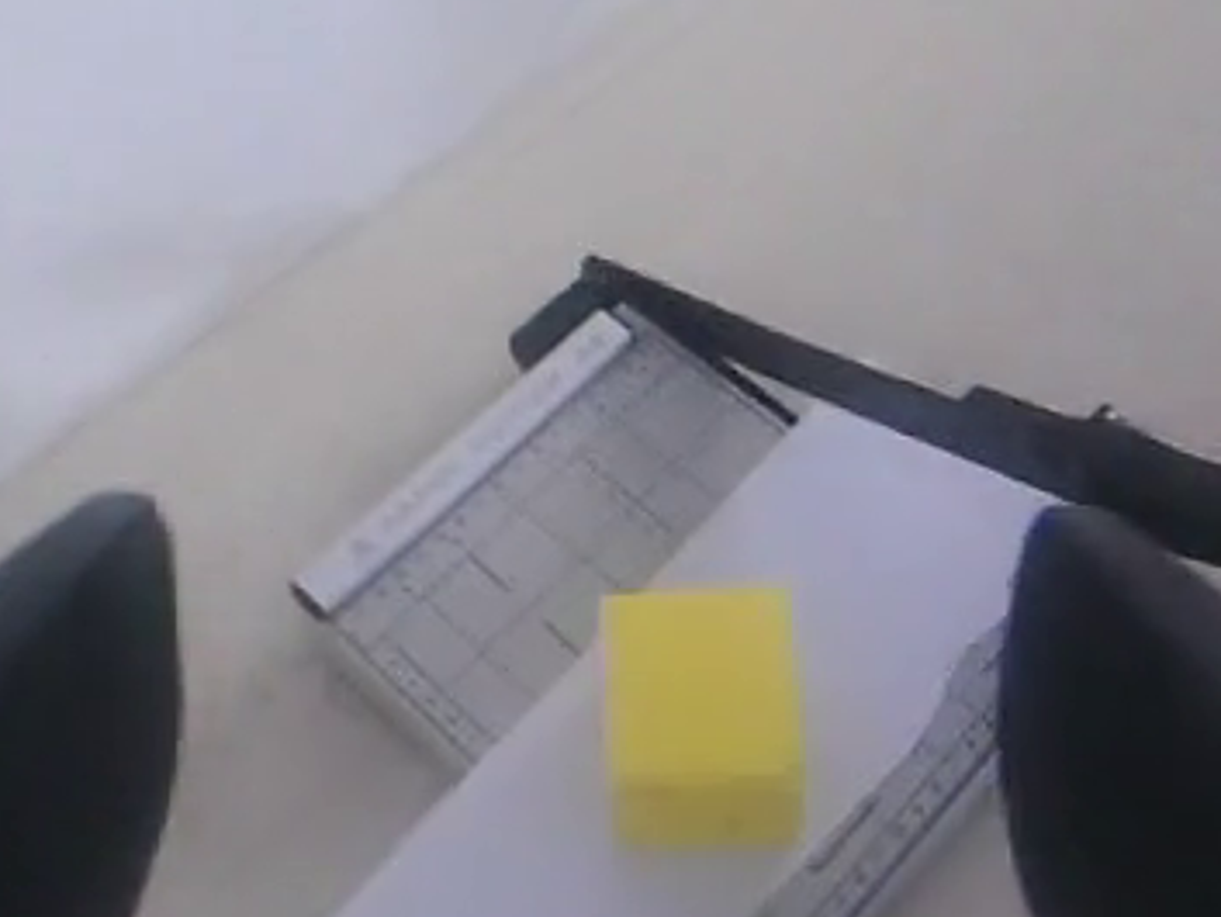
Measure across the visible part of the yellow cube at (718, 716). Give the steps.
Physical size ≈ 5.9 cm
Opposite edges: (605, 721), (799, 714)
Size in pixels = √((799 - 605)² + (721 - 714)²) = 194 px
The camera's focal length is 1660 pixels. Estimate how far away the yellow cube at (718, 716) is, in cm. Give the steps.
Distance from the camera = focal length × physical size / size in pixels = 1660 × 5.9 / 194 = 50.5 cm
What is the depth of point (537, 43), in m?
0.792
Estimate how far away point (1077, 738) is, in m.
0.104
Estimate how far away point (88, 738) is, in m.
0.100
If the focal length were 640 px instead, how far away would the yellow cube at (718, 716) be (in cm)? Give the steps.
Distance from the camera = focal length × physical size / size in pixels = 640 × 5.9 / 194 = 19.5 cm
